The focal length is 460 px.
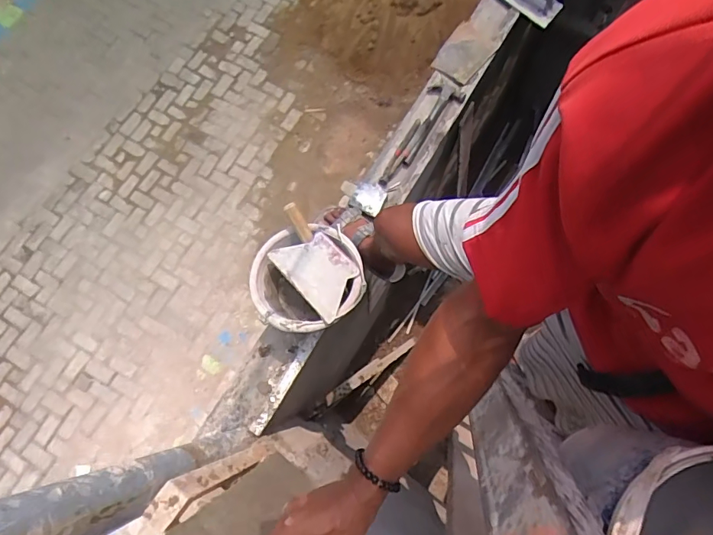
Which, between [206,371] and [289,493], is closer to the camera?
[289,493]

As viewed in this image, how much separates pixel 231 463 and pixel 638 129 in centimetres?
79.2

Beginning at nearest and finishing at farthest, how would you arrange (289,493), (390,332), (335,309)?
(289,493)
(335,309)
(390,332)

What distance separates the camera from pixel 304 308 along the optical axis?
3.554ft

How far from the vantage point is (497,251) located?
36.9 centimetres

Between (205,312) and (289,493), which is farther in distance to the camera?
(205,312)

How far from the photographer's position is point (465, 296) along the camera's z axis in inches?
17.04

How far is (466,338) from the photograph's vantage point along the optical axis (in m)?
0.433

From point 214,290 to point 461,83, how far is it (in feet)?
6.782

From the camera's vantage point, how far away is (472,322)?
428mm

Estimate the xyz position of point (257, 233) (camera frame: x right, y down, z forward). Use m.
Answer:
(-0.604, -0.207, 2.817)

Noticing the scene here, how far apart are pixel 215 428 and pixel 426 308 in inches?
64.30

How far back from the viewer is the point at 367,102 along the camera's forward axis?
2824 millimetres

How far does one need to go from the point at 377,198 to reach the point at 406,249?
471 mm

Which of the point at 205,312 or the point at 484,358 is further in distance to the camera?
the point at 205,312

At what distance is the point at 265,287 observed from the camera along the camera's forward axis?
101.8 centimetres

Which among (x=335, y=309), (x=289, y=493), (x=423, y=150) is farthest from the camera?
(x=423, y=150)

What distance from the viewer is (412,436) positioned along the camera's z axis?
18.06 inches

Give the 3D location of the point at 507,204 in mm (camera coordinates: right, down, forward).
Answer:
(116, -49, 358)

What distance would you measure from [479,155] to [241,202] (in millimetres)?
1445

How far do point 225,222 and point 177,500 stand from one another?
7.841 feet

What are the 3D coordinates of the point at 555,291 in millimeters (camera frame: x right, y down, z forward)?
(144, 17, 336)

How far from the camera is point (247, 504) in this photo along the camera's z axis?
66.6cm
